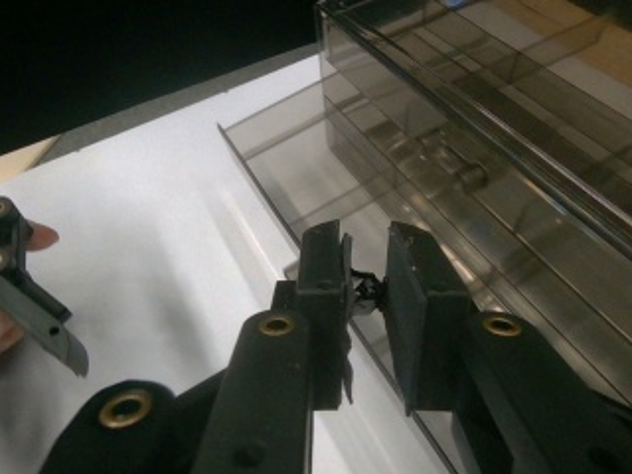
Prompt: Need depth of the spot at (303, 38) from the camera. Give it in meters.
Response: 1.307 meters

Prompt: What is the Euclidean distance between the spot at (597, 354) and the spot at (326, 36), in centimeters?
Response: 19.7 centimeters

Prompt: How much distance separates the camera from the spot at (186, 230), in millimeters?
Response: 280 millimeters

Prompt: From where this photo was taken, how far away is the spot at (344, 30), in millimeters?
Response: 215 millimeters

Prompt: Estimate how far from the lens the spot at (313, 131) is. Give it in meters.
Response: 0.276 meters

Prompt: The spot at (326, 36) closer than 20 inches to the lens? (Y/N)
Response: Y

